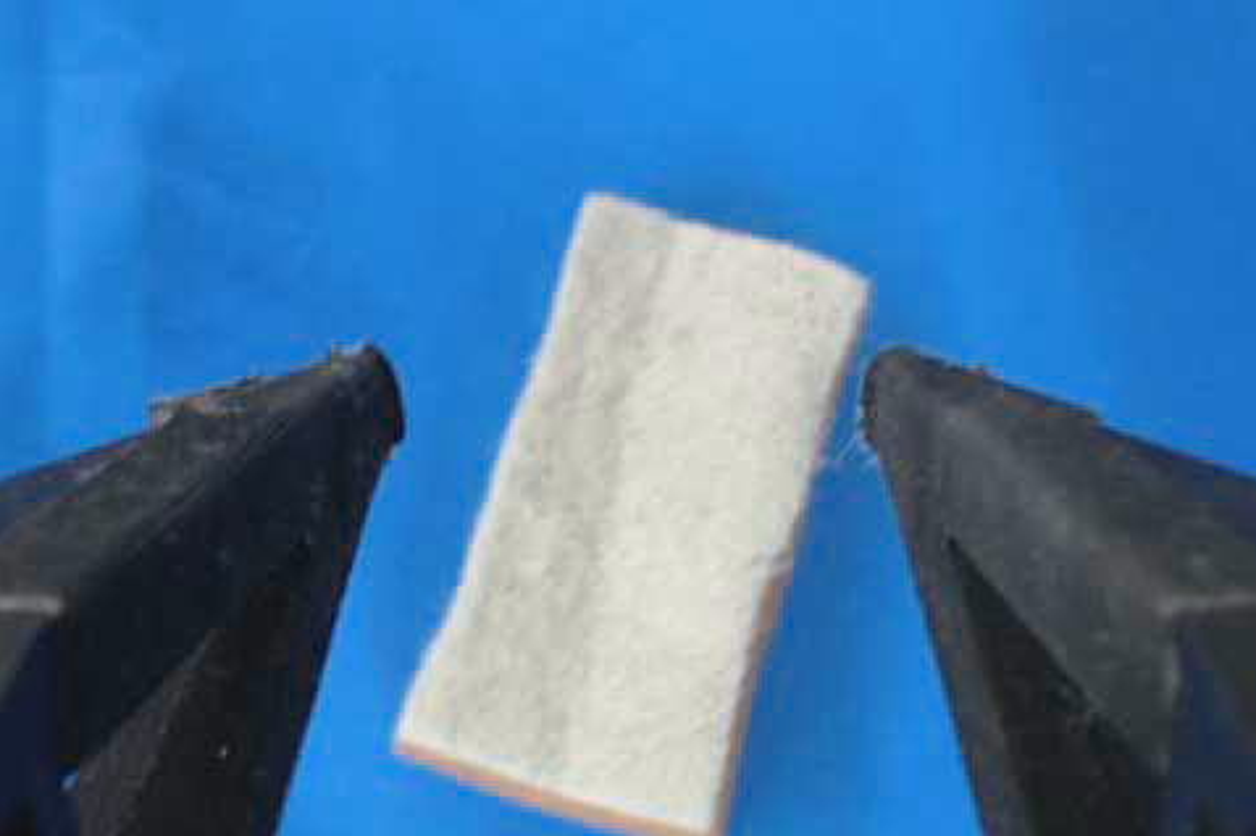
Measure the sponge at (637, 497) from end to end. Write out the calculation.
Actual size ≈ 11.0 cm
Edges: (552, 810), (712, 226)
Apparent size = √((712 - 552)² + (810 - 226)²) = 606 px
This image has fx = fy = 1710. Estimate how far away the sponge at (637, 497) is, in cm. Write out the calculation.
Distance from the camera = focal length × actual size / apparent size = 1710 × 11.0 / 606 = 31.0 cm
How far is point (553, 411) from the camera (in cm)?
30.8
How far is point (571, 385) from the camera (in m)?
0.31
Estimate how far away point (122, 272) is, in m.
0.35
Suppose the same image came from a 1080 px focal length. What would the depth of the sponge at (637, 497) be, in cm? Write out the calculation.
Distance from the camera = focal length × actual size / apparent size = 1080 × 11.0 / 606 = 19.6 cm
